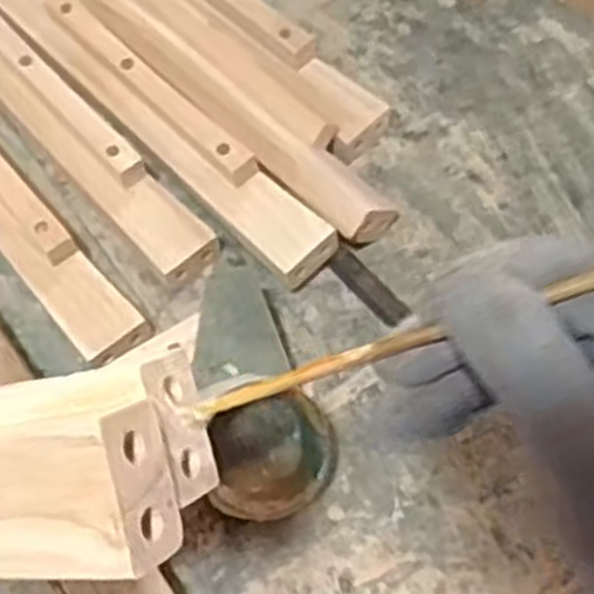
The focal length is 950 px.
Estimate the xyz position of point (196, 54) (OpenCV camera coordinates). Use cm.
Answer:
(-7.6, -18.2, 72.9)

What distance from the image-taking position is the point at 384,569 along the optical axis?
58.3 centimetres

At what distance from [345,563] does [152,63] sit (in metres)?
0.39

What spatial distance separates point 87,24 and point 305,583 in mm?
450

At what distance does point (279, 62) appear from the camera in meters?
0.73

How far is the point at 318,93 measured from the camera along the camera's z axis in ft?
2.40

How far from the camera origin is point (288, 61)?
28.80 inches

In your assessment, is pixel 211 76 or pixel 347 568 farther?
pixel 211 76

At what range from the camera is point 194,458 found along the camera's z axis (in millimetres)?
305

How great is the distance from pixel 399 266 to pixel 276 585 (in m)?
0.25

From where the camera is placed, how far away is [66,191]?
724 mm

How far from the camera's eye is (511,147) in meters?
0.74

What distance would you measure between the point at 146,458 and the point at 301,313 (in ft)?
1.31

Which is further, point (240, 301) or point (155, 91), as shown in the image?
point (155, 91)

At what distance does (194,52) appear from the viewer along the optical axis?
2.391 feet

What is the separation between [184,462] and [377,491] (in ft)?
1.07

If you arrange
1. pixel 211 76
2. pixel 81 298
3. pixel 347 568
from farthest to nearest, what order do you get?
pixel 211 76, pixel 81 298, pixel 347 568

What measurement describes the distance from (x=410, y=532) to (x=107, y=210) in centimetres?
31.3

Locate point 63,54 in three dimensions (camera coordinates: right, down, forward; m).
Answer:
(-0.179, -0.185, 0.743)

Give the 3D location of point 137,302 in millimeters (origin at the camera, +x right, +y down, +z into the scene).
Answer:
(-114, 5, 679)

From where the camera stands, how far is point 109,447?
10.41 inches

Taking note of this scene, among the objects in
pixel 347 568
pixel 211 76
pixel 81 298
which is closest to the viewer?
pixel 347 568
